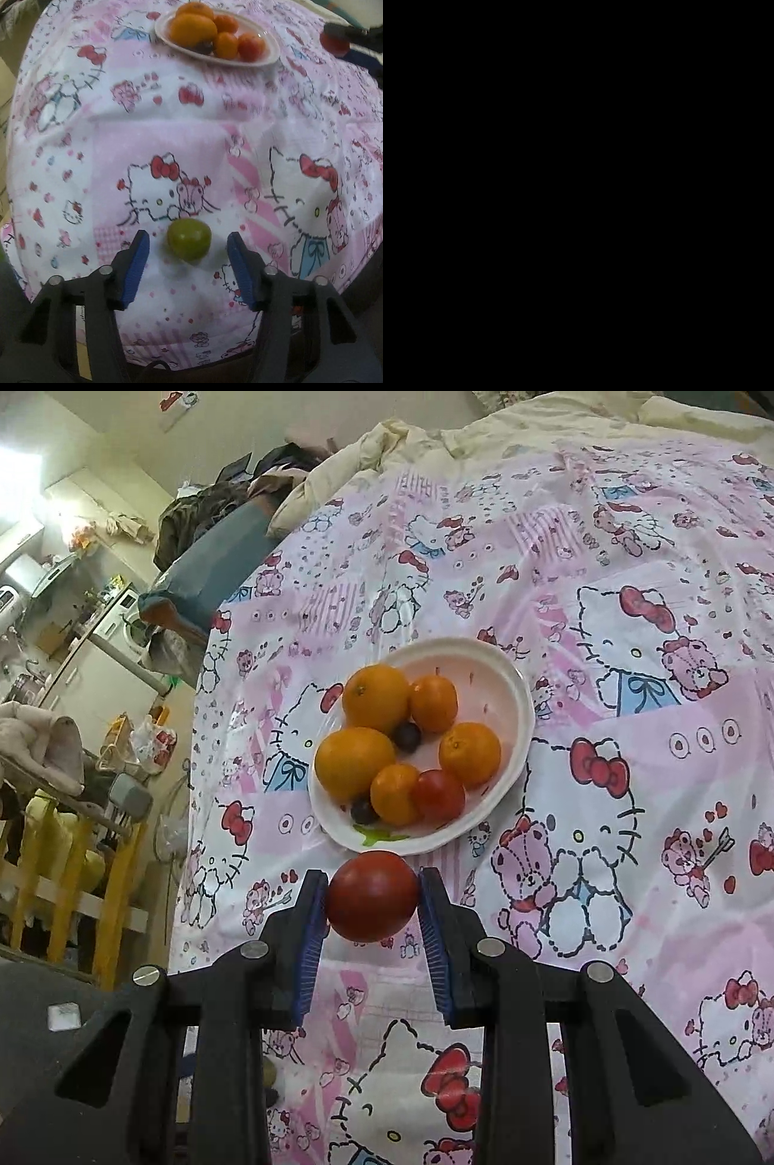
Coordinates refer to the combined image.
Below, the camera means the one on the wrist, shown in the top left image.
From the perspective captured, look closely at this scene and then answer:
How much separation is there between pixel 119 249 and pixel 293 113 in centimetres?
24.3

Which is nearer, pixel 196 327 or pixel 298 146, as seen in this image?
pixel 196 327

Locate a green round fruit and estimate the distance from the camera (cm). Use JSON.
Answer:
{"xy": [189, 239], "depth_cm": 11.4}

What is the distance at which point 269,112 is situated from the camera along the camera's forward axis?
186 mm

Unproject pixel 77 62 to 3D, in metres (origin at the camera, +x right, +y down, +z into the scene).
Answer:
(-0.133, -0.150, 0.140)

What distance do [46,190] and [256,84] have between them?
26.4cm

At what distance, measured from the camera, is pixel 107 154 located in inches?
5.28

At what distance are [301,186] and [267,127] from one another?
0.242 ft

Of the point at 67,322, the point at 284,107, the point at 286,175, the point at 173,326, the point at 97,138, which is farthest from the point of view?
the point at 284,107

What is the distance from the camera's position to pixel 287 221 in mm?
138

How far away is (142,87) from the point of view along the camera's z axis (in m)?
0.162

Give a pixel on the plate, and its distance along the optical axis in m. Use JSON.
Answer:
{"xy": [273, 48], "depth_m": 0.201}

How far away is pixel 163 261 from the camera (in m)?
0.124

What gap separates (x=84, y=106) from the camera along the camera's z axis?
0.443 feet

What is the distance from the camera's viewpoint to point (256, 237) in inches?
5.27

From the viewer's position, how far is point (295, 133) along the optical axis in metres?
0.183

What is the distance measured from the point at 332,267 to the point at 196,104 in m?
0.224

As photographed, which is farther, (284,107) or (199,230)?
(284,107)

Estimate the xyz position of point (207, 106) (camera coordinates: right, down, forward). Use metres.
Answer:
(0.017, -0.087, 0.171)
